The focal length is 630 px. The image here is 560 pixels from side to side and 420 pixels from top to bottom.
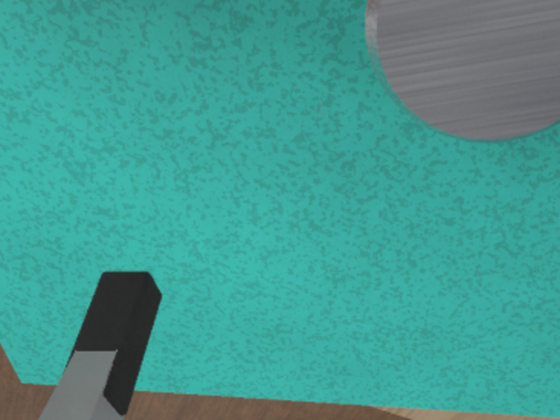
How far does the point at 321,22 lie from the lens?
23.7 cm

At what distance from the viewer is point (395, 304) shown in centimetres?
32.5

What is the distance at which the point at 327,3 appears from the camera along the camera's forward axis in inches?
9.12

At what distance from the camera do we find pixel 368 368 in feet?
1.191

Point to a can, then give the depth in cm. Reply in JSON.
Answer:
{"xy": [496, 8], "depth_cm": 18.4}

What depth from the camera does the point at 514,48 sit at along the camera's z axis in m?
0.191

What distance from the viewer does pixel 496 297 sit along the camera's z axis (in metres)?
0.309

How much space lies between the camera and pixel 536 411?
0.363 meters

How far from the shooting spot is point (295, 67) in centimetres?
25.1

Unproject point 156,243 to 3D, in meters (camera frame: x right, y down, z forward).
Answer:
(-0.059, 0.017, 0.328)
